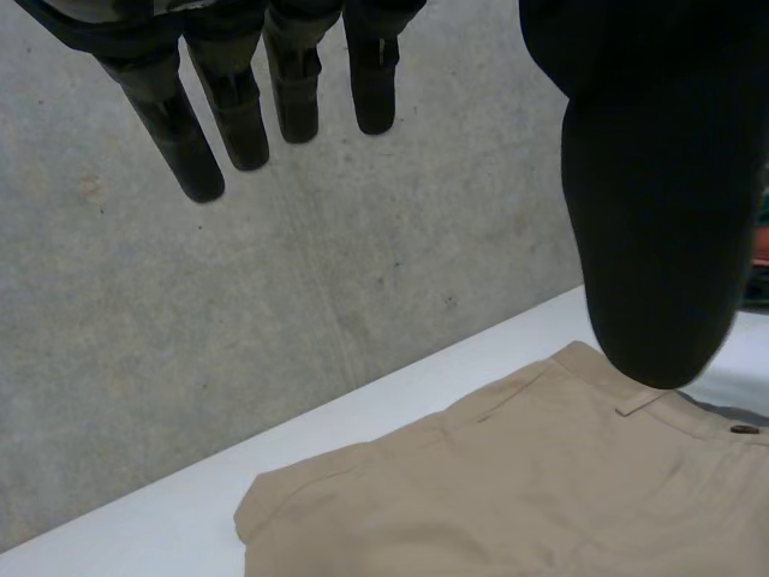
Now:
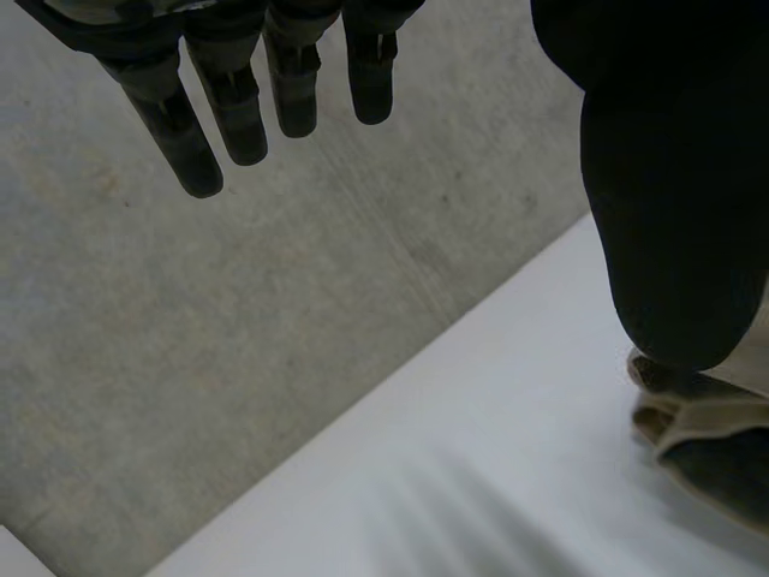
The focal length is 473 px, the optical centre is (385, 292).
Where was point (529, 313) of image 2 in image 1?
[418, 399]
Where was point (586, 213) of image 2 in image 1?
[496, 324]
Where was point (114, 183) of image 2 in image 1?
[97, 190]
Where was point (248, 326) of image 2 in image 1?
[177, 344]
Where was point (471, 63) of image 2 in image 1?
[433, 177]
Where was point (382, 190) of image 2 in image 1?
[329, 260]
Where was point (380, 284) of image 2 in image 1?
[304, 338]
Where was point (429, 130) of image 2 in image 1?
[383, 221]
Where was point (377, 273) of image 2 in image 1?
[305, 328]
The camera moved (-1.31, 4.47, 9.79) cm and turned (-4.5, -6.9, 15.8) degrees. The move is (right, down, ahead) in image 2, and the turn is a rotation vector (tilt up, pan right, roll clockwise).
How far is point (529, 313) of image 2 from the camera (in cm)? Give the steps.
In image 1: (418, 399)
Lens distortion: small
Without the rotation = (418, 399) rotated by (4.5, 6.9, -15.8) degrees = (498, 342)
Disparity in x = 498 - 529 = -31 px
Pixels from centre = 498 - 385 = 113 px
Depth = (focal length · move right - pixels from centre · move ahead) / disparity = (473 · (-1.31) - 113 · 9.79) / (-31) = (-619.63 - 1106.27) / (-31) = -1725.9 / (-31) = 55.7 cm
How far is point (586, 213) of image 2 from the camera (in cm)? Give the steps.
In image 1: (496, 324)
Lens distortion: small
Without the rotation = (496, 324) rotated by (4.5, 6.9, -15.8) degrees = (557, 247)
Disparity in y = 247 - 213 = 34 px
Pixels from centre = 247 - 292 = -45 px
Depth = (focal length · move down - pixels from centre · move ahead) / disparity = (473 · 4.47 - (-45) · 9.79) / 34 = (2114.31 - (-440.55)) / 34 = 2554.86 / 34 = 75.1 cm
